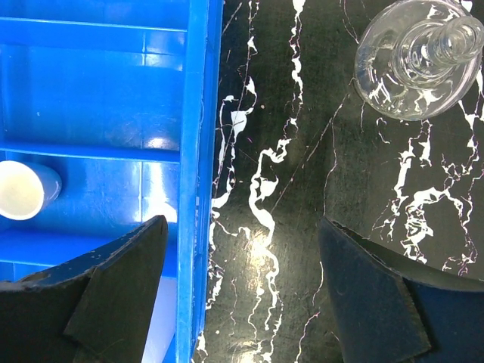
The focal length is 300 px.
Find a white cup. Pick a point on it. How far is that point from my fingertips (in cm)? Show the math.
Where the fingertips would meet: at (241, 223), depth ~ 14.9 cm
White cup: at (31, 185), depth ~ 22.3 cm
Forward = object depth - fingertip depth = 22.3 - 14.9 = 7.4 cm
Right of the fingertips ~ -16.1 cm
Down from the fingertips ~ -1.9 cm
Straight-line distance = sqrt(forward**2 + right**2 + down**2) = sqrt(7.4**2 + (-16.1)**2 + (-1.9)**2) = 17.8 cm
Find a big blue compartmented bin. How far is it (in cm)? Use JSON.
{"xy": [108, 88], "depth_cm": 24.7}
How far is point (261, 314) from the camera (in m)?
0.279
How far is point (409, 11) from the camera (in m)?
0.183
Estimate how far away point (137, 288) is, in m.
0.107
